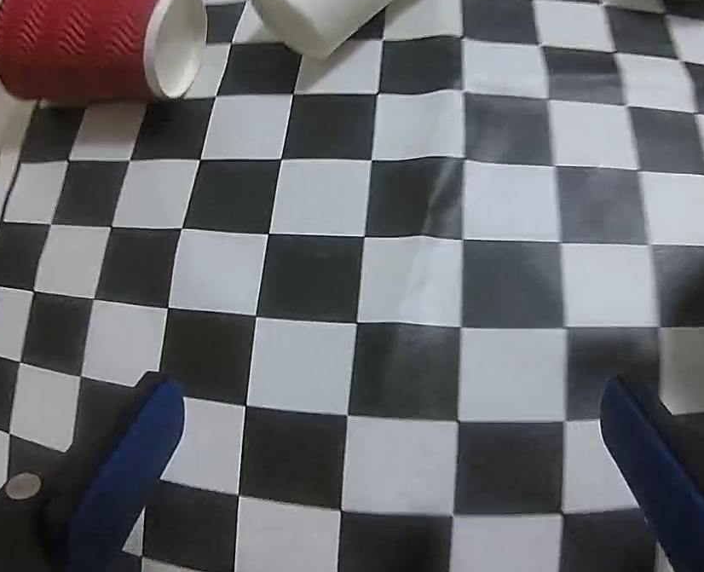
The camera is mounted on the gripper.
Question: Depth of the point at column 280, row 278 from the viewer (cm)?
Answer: Looks like 23.5 cm.

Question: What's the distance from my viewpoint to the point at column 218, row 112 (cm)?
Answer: Roughly 26.7 cm.

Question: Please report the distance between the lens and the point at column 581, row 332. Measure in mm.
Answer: Estimated at 209 mm.

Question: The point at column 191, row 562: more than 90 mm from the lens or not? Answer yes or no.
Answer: yes

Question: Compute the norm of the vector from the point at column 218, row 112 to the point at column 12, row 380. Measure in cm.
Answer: About 18.6 cm, straight-line.

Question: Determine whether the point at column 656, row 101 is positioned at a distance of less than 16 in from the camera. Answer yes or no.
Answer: yes

